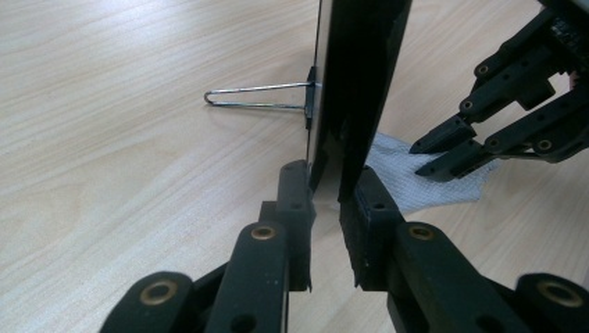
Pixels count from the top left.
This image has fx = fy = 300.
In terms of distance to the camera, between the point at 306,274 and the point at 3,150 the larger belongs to the point at 3,150.
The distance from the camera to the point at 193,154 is 0.188 metres.
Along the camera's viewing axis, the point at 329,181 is 0.076 metres out.
